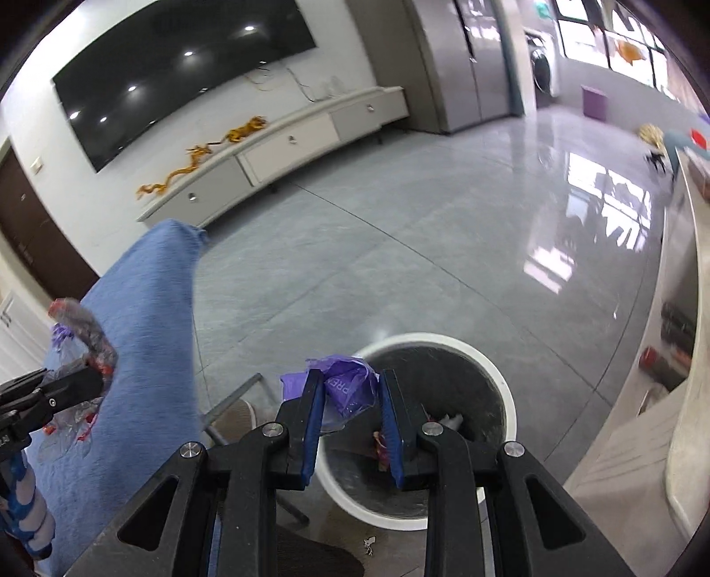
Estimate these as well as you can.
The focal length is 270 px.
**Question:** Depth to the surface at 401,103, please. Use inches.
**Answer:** 59.3 in

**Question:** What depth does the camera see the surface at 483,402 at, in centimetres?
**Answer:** 33.2 cm

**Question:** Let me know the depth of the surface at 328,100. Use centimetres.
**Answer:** 142.4 cm

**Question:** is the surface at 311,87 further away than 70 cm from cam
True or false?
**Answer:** true

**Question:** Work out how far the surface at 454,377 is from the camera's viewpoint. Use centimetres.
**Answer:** 38.1 cm

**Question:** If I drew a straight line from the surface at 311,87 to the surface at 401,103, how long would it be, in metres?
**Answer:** 0.641 m

